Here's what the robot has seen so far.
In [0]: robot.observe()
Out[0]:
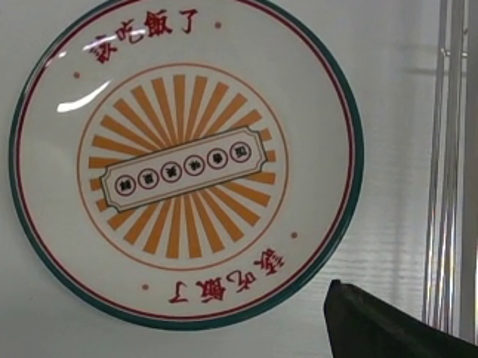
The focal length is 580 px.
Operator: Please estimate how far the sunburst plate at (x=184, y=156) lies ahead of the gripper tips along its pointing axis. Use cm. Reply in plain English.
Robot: 17.0 cm or so.
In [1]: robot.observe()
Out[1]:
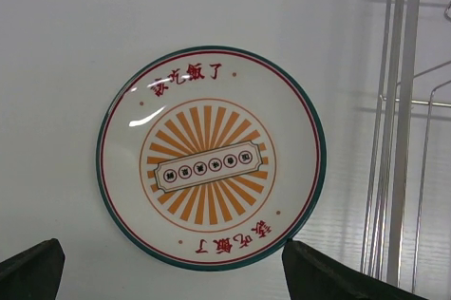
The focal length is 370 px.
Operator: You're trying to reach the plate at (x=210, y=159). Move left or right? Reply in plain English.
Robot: Right, judging by the image.
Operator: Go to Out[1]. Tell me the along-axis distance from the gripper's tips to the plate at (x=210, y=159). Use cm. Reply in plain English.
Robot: About 16.8 cm along the axis.
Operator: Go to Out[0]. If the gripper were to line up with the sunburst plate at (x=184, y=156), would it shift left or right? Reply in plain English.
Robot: Right, as far as I can tell.
